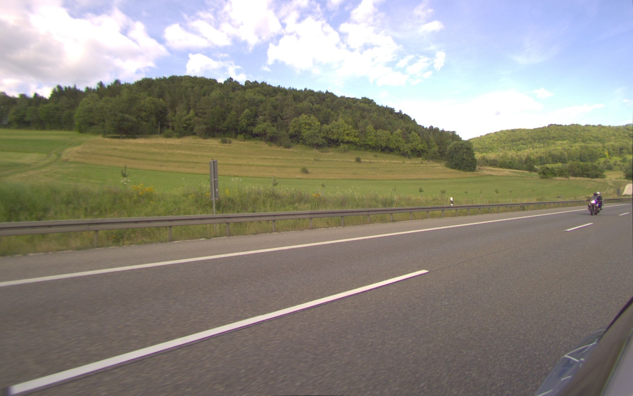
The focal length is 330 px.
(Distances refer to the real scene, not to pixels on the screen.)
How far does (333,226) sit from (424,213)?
979cm

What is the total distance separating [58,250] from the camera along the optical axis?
333 inches

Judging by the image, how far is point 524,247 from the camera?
930 centimetres

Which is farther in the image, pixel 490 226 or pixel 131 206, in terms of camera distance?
pixel 490 226

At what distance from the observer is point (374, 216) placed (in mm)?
18429

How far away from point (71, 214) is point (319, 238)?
30.4ft

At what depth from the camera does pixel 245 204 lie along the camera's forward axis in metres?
18.0

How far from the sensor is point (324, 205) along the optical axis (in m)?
21.6

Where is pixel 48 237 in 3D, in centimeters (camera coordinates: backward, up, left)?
(-895, -113, 721)

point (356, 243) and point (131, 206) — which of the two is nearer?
point (356, 243)

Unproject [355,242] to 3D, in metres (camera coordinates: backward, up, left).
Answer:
(-10.02, -1.41, -1.31)

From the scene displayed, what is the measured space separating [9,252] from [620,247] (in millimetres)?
16313

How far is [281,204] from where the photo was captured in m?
19.3

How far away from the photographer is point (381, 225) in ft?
50.9

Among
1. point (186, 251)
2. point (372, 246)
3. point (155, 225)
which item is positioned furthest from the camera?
point (155, 225)

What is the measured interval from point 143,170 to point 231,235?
7686cm

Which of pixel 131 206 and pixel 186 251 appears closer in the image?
pixel 186 251

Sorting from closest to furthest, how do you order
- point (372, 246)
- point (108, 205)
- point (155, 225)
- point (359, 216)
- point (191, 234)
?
point (372, 246), point (155, 225), point (191, 234), point (108, 205), point (359, 216)

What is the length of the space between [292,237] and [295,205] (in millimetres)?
8918

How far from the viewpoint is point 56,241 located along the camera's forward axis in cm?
936

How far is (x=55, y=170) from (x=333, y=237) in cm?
6017

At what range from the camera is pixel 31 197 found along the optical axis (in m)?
11.6

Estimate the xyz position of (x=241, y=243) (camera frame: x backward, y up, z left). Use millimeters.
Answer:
(-9675, -1386, 2087)
